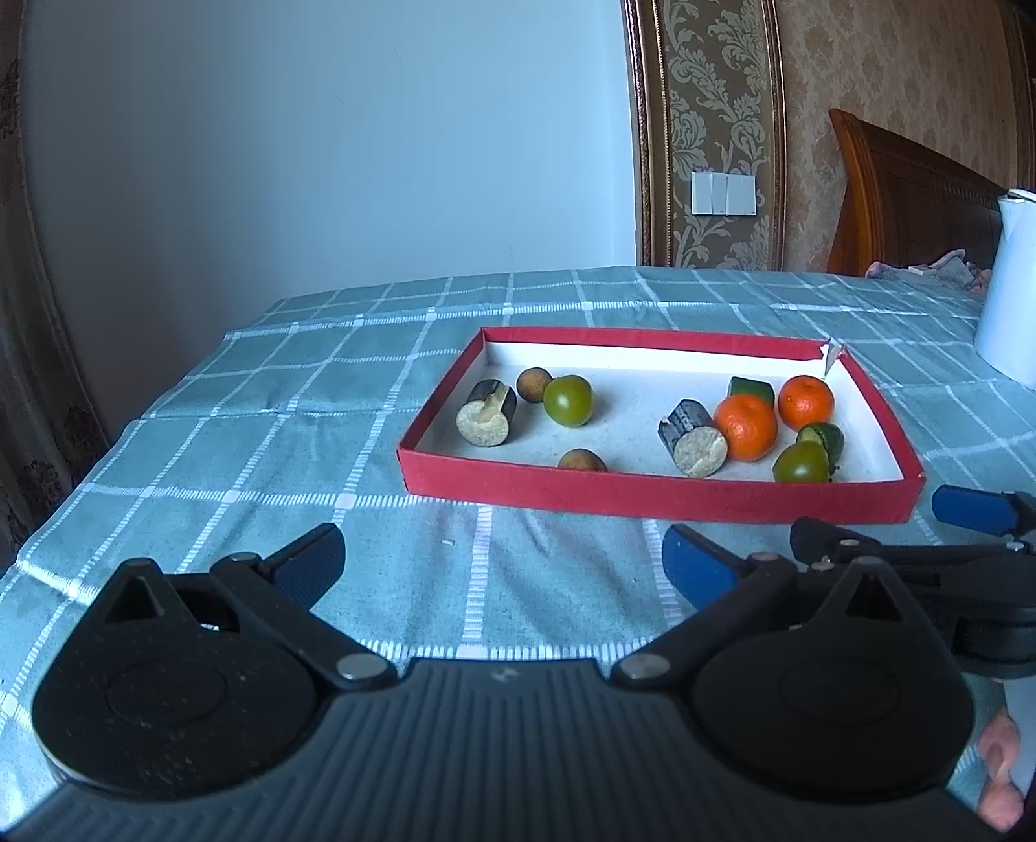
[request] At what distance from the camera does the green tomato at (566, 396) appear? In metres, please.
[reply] 0.319
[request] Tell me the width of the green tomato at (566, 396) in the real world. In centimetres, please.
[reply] 3.4
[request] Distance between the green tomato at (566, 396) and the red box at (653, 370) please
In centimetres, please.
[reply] 11.5
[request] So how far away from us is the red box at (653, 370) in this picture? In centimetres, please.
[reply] 39.4
